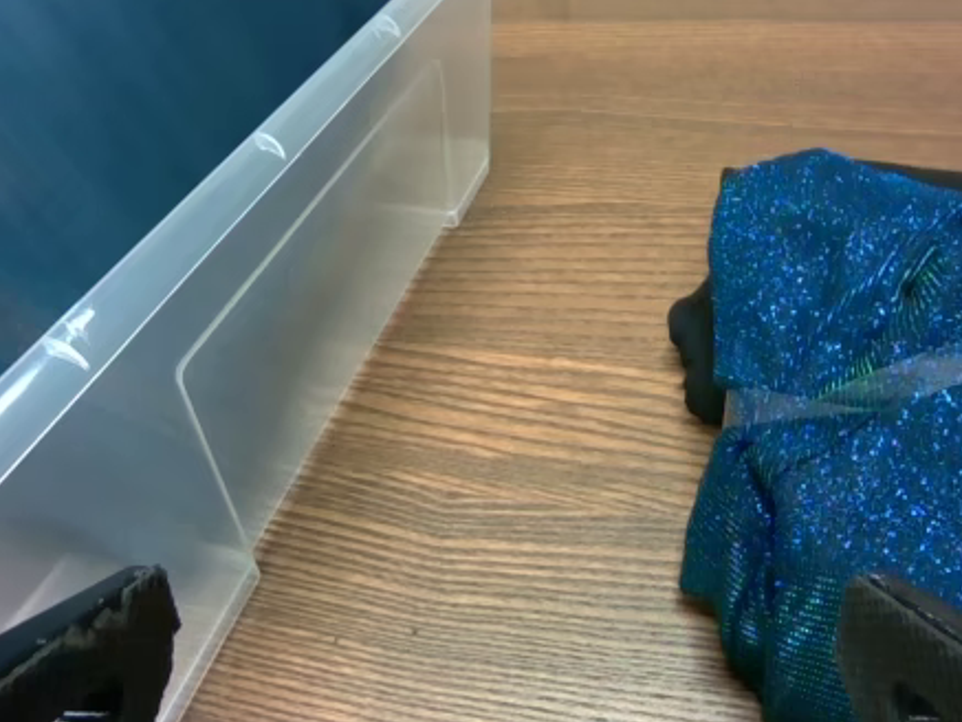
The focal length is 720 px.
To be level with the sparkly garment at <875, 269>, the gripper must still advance 128 mm.
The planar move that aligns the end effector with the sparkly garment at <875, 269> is 108 mm right and 5 mm up.
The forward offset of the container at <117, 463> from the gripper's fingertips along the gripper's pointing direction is 63 mm.
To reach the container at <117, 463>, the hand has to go left.
